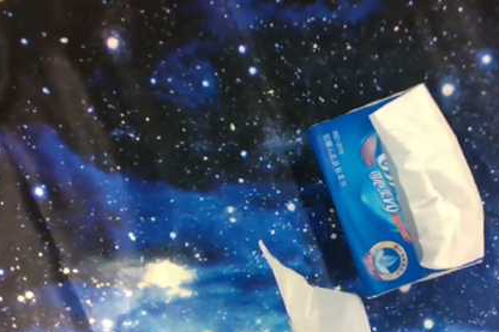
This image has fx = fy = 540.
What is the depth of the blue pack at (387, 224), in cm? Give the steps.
True span ≈ 13.5 cm
Edge pixels: (352, 112), (406, 285)
Span in the image = sqrt((406 - 352)^2 + (285 - 112)^2) = 181 px
Distance = focal length * true span / span in the image = 540 * 13.5 / 181 = 40.3 cm
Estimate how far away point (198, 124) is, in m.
0.438
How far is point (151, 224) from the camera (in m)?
0.451
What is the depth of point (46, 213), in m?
0.449
